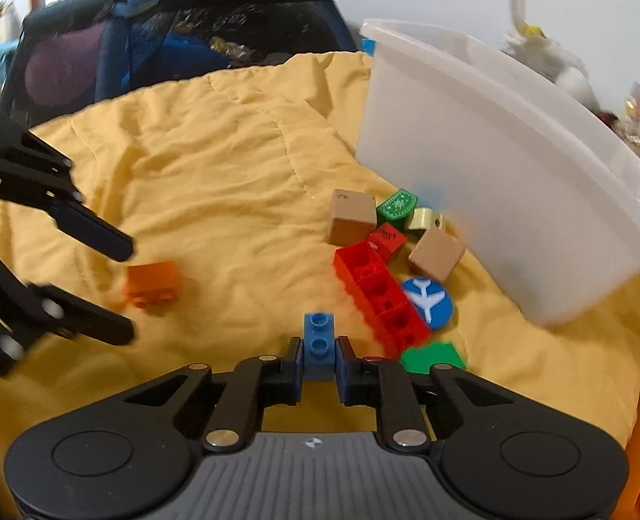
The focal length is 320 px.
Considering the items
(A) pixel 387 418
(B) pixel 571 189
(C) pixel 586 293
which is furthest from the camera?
(C) pixel 586 293

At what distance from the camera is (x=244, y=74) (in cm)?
35.7

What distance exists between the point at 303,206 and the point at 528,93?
254 millimetres

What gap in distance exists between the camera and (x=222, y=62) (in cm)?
69.6

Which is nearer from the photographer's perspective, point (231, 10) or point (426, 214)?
point (426, 214)

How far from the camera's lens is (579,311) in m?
0.17

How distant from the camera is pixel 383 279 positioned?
7.15 inches

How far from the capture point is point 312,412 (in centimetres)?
14.6

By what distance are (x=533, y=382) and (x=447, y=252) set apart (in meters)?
0.11

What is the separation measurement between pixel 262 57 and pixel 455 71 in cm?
91.2

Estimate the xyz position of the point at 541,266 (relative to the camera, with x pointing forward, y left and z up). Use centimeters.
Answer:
(18.1, -15.2, -0.3)

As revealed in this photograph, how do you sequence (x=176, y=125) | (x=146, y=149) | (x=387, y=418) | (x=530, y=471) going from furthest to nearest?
(x=176, y=125)
(x=146, y=149)
(x=387, y=418)
(x=530, y=471)

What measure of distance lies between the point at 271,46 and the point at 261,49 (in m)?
0.04

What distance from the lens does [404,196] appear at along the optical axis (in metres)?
0.23

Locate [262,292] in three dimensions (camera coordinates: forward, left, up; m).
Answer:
(0.184, 0.034, -0.019)

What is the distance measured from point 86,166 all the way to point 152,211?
103 mm

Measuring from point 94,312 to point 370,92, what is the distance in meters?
0.23

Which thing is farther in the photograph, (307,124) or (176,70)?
(176,70)

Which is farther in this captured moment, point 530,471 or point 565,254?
point 565,254

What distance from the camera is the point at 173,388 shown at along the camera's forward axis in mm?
75

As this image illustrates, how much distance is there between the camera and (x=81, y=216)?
11.9 centimetres

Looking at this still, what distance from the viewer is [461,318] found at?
0.19m

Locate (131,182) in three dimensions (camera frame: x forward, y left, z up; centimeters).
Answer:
(21.3, 14.7, 6.2)
